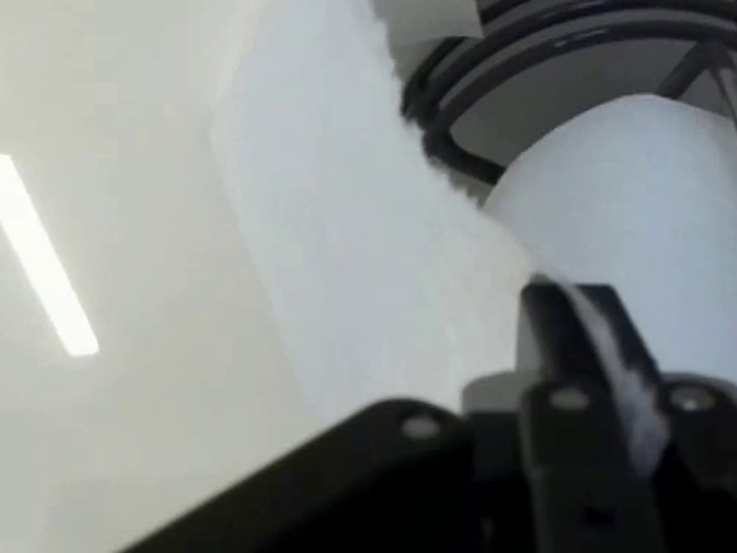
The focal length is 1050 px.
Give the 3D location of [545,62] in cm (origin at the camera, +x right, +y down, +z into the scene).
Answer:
(5.7, -6.9, 33.8)

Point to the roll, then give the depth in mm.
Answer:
(658, 213), 274 mm

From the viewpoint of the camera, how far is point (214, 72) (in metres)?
0.364

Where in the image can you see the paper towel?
[341,213]

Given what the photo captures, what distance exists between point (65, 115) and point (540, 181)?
0.583 ft

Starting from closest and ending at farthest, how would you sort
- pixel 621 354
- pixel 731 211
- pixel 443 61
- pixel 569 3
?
pixel 621 354, pixel 731 211, pixel 569 3, pixel 443 61

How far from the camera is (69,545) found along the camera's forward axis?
60.2 centimetres

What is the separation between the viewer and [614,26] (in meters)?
0.318

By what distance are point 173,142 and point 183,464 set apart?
0.696ft

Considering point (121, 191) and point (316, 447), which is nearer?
point (316, 447)

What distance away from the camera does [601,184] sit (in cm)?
28.7

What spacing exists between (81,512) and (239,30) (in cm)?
32.7

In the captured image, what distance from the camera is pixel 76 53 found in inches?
14.13

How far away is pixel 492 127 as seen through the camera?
364 mm

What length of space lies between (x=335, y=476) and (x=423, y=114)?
0.260 meters

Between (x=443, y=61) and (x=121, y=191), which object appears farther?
(x=121, y=191)

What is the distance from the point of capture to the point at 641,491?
0.102m

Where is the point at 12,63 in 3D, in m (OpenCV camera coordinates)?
(-0.122, -0.073, 0.362)

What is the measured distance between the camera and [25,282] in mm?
443
